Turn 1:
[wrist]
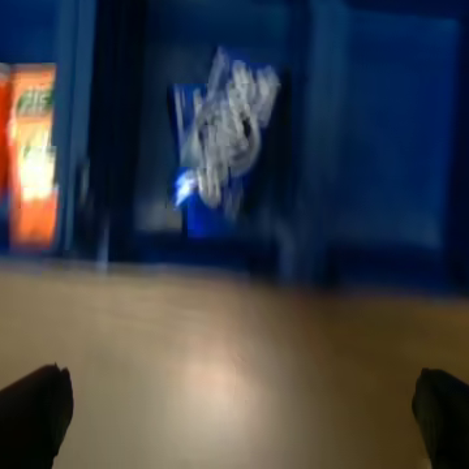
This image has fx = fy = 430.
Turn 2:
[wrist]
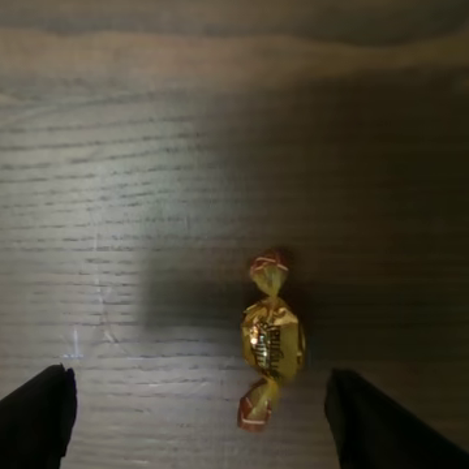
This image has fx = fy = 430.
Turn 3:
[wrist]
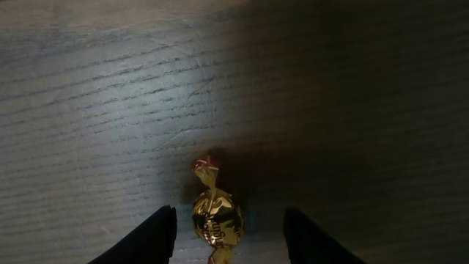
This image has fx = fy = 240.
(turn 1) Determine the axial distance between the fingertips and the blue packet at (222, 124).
Approximately 128 mm
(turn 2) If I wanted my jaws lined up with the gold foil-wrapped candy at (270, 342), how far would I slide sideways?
Right: 19 mm
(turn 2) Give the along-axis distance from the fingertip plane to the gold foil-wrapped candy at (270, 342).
Approximately 26 mm
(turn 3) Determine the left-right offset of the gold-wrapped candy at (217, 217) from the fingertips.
Left: 6 mm
